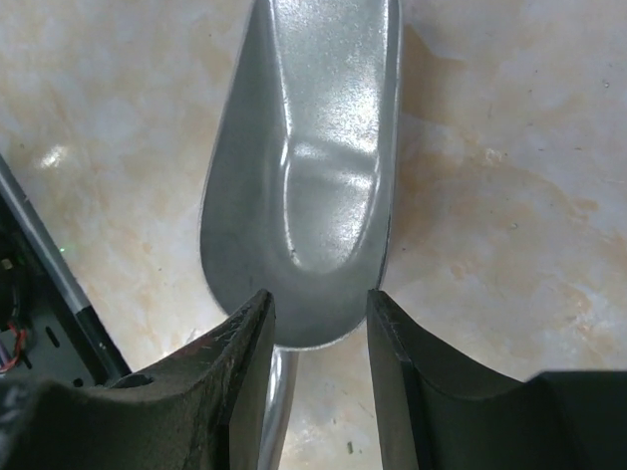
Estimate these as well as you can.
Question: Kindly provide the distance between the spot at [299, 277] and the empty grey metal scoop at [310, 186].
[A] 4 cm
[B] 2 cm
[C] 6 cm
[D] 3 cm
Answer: A

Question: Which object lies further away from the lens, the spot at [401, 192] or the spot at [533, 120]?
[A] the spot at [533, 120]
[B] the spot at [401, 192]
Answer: B

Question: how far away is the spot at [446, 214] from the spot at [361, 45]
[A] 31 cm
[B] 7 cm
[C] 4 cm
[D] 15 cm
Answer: B

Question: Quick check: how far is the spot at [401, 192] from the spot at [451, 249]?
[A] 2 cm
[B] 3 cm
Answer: B

